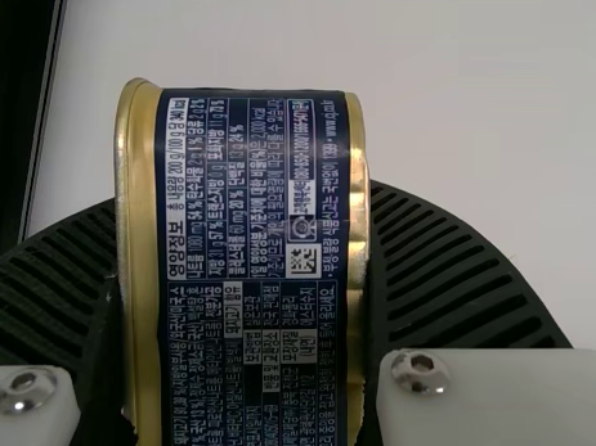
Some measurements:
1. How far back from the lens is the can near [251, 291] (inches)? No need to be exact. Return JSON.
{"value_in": 4}
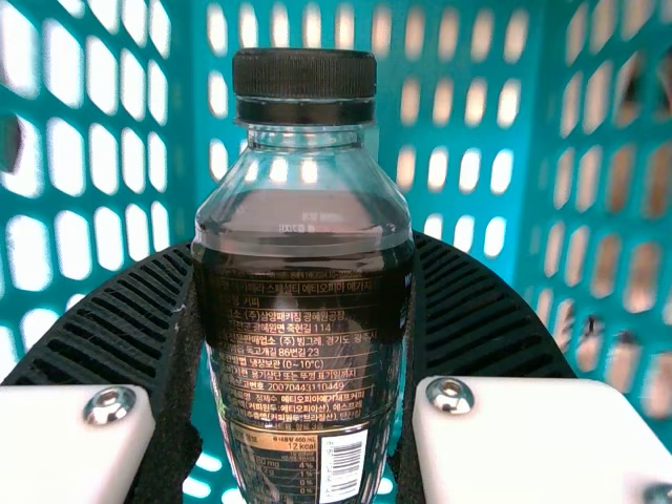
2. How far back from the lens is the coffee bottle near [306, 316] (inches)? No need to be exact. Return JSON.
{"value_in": 4}
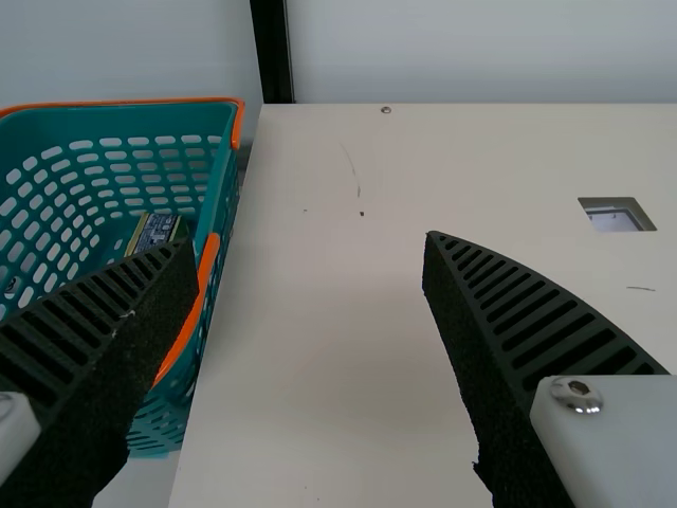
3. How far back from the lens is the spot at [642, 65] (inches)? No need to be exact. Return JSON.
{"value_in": 22}
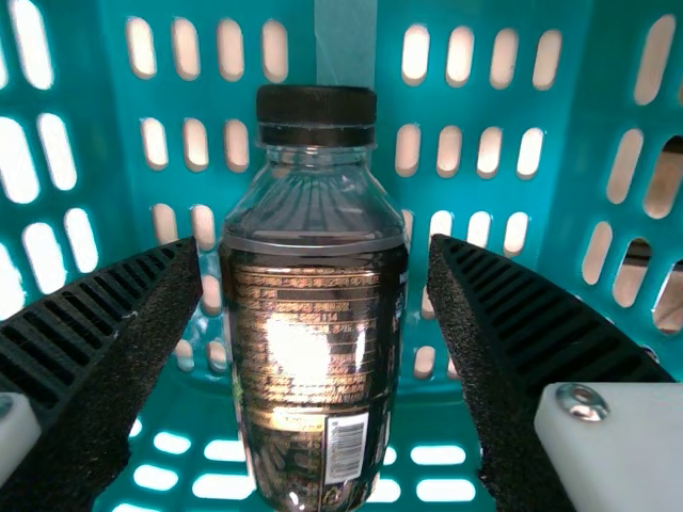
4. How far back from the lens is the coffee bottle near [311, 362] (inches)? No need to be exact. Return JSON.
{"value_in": 5}
